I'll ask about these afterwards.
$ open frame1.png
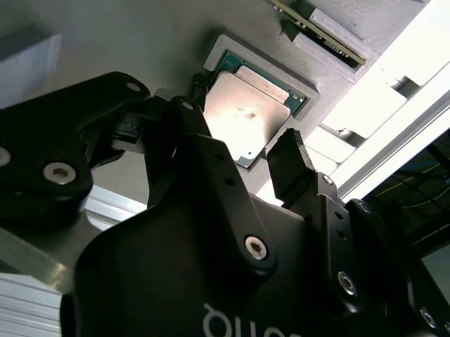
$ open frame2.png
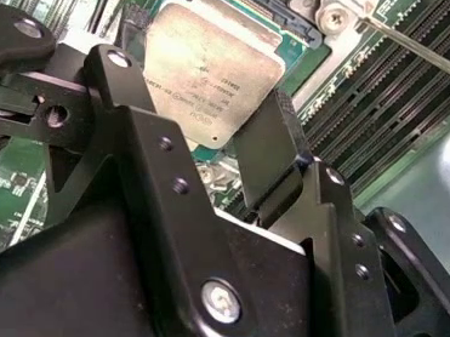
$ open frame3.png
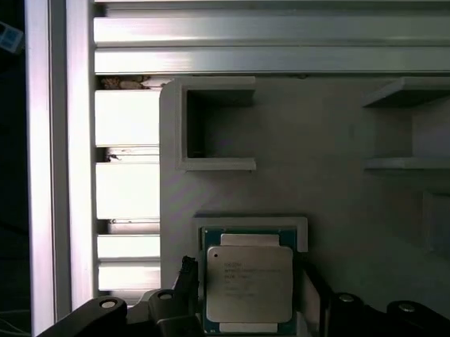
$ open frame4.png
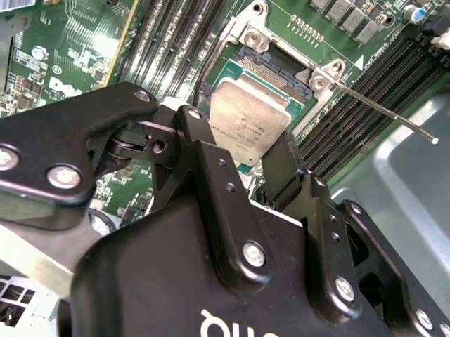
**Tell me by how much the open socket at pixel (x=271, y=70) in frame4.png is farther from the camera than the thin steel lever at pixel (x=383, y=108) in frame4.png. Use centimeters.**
3.2 cm.

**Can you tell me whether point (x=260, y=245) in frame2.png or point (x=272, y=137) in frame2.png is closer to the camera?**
Point (x=260, y=245) in frame2.png.

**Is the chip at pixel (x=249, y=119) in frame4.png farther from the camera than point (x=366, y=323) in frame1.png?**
Yes.

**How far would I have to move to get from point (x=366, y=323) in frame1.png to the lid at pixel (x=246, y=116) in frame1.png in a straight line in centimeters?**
10.0 cm.

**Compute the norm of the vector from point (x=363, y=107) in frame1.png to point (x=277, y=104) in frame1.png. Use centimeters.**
6.0 cm.

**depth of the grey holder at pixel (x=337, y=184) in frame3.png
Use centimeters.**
16.6 cm.

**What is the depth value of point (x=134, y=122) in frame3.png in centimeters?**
17.3 cm.

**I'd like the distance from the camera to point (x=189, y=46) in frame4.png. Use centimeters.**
15.6 cm.

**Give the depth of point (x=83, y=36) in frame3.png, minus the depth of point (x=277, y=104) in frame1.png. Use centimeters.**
3.4 cm.

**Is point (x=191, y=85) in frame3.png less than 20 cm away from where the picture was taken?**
Yes.

